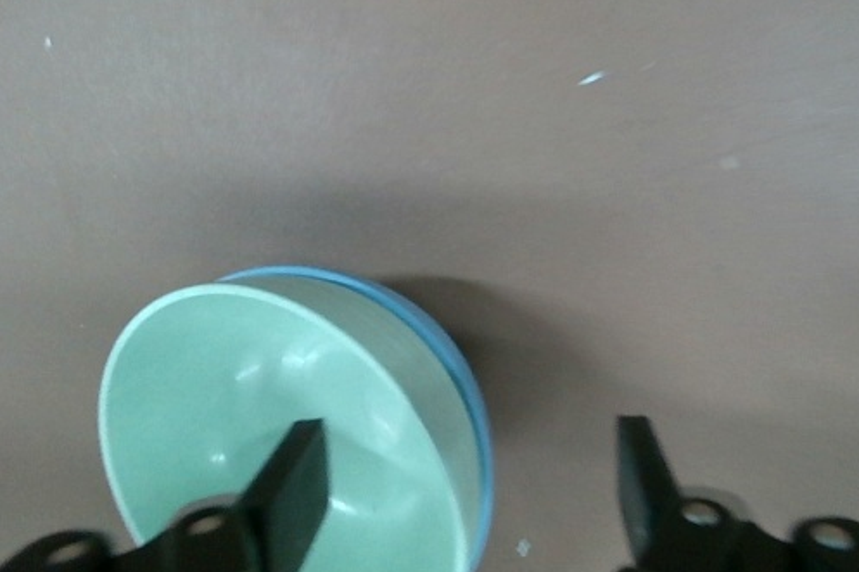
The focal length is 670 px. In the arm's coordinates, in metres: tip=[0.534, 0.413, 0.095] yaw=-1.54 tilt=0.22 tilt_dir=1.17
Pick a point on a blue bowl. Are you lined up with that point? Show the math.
Blue bowl: pixel (465, 393)
Going straight down, the gripper lands at: (533, 350)
Gap right in the image ~ -0.014 m
Gap up in the image ~ -0.003 m
Image right, in the arm's axes = (cos(yaw), sin(yaw)) = (cos(-1.54), sin(-1.54)) = (0.031, -1.000)
Image up, in the arm's axes = (-sin(yaw), cos(yaw)) = (1.000, 0.031)
Move = gap right * image right + gap up * image up = -0.014 * (0.031, -1.000) + (-0.003) * (1.000, 0.031) = (-0.003, 0.014) m
Target = tip + move = (0.534, 0.413) + (-0.003, 0.014) = (0.531, 0.427) m
Distance to move = sqrt((-0.003)**2 + 0.014**2) = 0.014 m
Lined up (within 0.02 m)? 0.014 < 0.02, so yes
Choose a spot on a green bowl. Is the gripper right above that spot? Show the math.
Green bowl: pixel (253, 424)
Going straight down, the gripper lands at: (533, 350)
Gap right in the image ~ -0.099 m
Gap up in the image ~ -0.022 m
Image right, in the arm's axes = (cos(yaw), sin(yaw)) = (cos(-1.54), sin(-1.54)) = (0.031, -1.000)
Image up, in the arm's axes = (-sin(yaw), cos(yaw)) = (1.000, 0.031)
Move = gap right * image right + gap up * image up = -0.099 * (0.031, -1.000) + (-0.022) * (1.000, 0.031) = (-0.025, 0.098) m
Target = tip + move = (0.534, 0.413) + (-0.025, 0.098) = (0.509, 0.511) m
Distance to move = sqrt((-0.025)**2 + 0.098**2) = 0.101 m
Lined up (within 0.02 m)? 0.101 >= 0.02, so no
